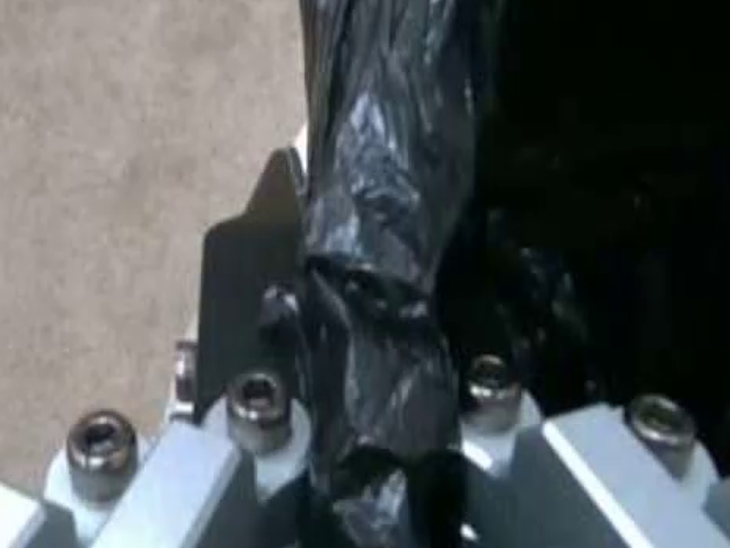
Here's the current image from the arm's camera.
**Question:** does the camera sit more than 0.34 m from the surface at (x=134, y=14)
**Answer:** Yep

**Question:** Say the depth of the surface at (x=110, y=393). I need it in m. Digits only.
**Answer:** 0.452

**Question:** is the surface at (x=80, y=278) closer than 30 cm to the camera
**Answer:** Nope

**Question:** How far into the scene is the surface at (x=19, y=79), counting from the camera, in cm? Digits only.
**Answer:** 54.6

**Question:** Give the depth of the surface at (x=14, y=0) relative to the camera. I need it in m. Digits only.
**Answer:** 0.578

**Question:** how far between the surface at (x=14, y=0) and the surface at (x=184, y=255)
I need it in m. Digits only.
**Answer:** 0.244

